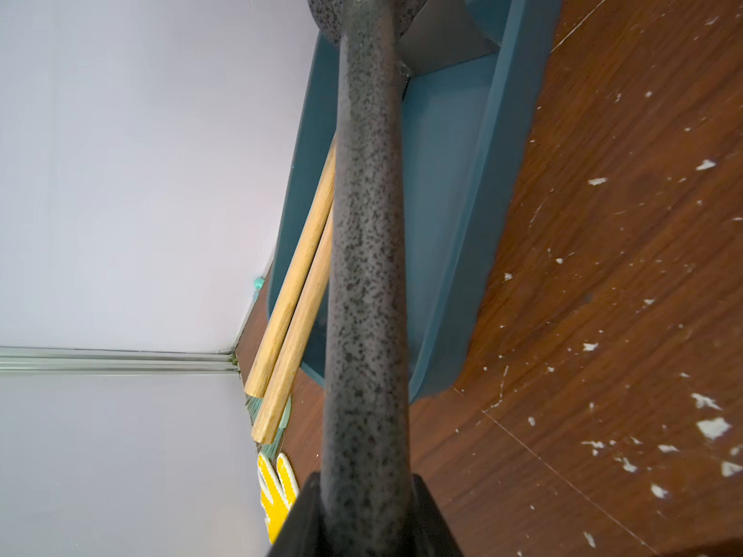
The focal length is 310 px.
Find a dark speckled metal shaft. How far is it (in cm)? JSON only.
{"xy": [364, 474], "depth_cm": 6.2}
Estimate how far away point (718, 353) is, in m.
0.141
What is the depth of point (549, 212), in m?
0.203
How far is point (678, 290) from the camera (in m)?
0.154
